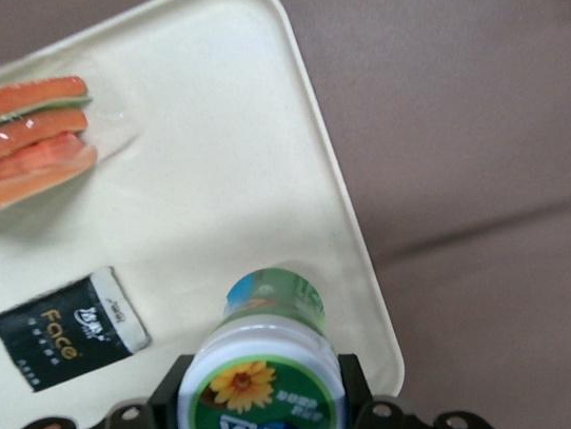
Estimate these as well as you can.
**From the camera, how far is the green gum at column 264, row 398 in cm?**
roughly 12.0 centimetres

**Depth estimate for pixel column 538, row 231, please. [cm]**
roughly 22.7 centimetres

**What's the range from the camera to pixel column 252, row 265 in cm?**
roughly 24.6 centimetres

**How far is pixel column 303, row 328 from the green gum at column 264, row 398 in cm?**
roughly 2.5 centimetres

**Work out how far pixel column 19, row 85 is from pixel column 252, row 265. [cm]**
roughly 15.2 centimetres

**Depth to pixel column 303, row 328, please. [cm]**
roughly 13.1 centimetres

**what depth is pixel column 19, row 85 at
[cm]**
roughly 20.5 centimetres

